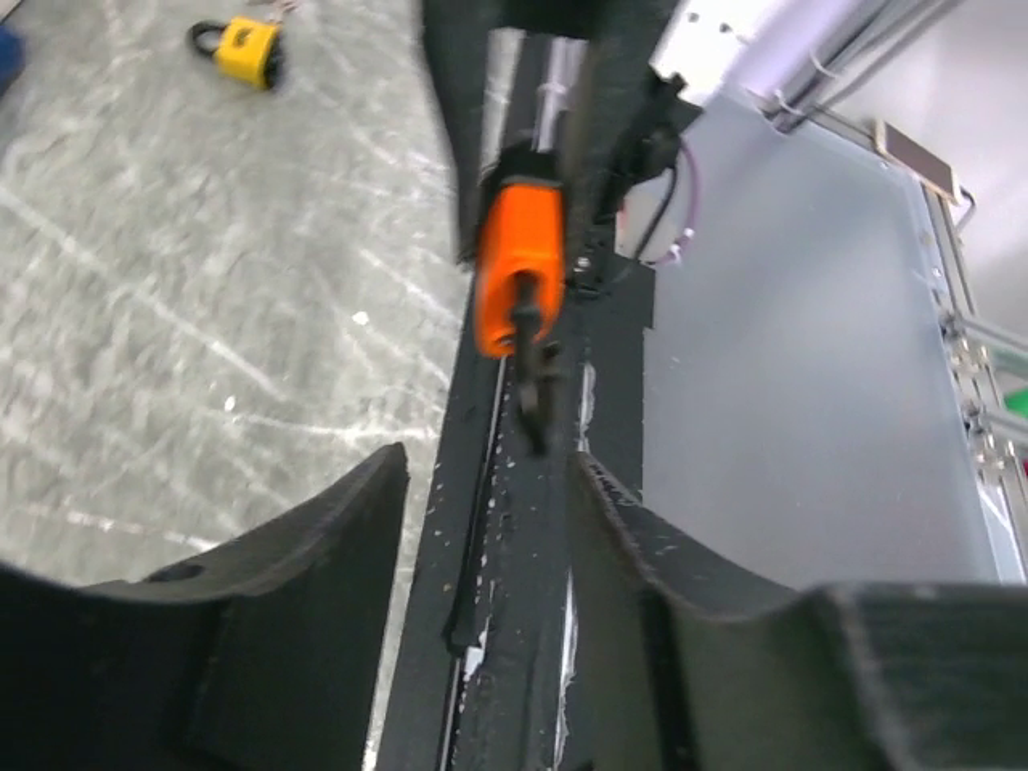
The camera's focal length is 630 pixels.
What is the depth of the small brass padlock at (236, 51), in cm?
46.9
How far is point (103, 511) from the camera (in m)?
0.338
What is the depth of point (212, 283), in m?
0.414
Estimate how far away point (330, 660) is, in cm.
8.5
